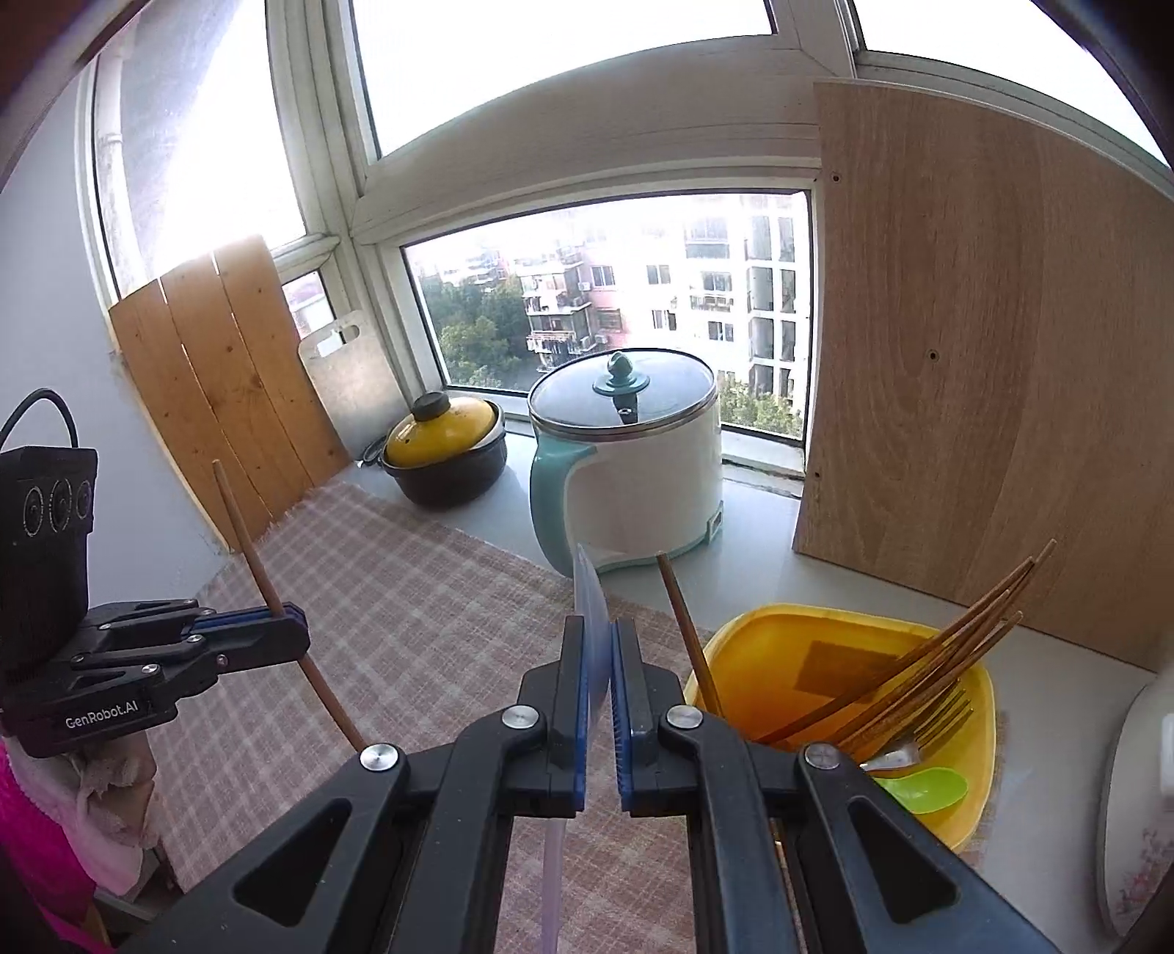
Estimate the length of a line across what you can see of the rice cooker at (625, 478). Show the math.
Physical size ~ 18.7 cm
Endpoints: (616, 351), (632, 564)
Size in the image = sqrt((632 - 616)**2 + (564 - 351)**2) = 214 px
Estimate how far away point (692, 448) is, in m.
0.352
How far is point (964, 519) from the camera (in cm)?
27.7
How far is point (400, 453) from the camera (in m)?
0.506
